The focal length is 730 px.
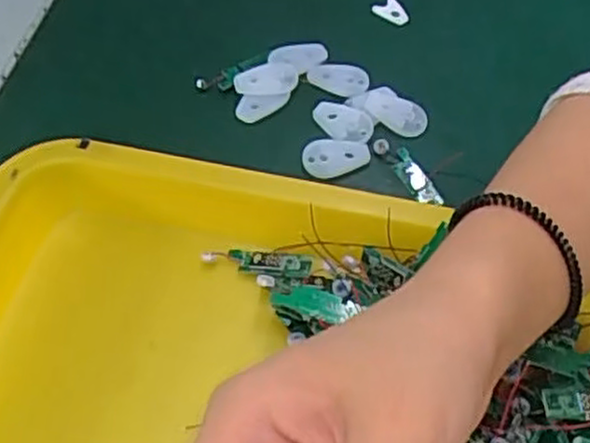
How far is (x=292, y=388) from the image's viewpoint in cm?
18.8

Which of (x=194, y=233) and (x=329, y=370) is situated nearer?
(x=329, y=370)

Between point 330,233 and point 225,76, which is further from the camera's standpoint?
point 225,76

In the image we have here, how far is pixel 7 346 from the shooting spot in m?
0.319

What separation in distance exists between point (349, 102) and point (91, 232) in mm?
158

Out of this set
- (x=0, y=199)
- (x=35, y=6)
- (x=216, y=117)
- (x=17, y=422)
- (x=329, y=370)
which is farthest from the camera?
(x=35, y=6)

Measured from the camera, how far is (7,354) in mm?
317

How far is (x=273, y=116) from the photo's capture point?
16.26 inches

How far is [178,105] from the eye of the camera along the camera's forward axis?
0.415 meters

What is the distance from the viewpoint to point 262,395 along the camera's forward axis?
188mm

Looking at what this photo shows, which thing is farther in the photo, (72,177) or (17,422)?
(72,177)

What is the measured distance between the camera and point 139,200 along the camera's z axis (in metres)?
0.358

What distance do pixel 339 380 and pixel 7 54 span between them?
33.5 centimetres

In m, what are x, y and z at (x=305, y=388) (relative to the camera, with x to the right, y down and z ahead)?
(0.003, 0.043, 0.188)

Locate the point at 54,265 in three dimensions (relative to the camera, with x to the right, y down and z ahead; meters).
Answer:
(-0.107, 0.020, 0.342)

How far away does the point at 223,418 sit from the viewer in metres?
0.190

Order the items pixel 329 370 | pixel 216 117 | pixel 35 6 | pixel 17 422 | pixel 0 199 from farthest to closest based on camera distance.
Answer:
pixel 35 6, pixel 216 117, pixel 0 199, pixel 17 422, pixel 329 370

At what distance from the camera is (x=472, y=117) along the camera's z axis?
41.8cm

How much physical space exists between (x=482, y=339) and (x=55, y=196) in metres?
0.228

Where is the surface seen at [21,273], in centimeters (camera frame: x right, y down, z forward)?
(-11.9, 2.3, 33.4)

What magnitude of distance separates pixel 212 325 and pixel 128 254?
0.053 meters

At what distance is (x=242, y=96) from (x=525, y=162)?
0.592 feet

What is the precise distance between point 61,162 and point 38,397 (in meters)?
0.109
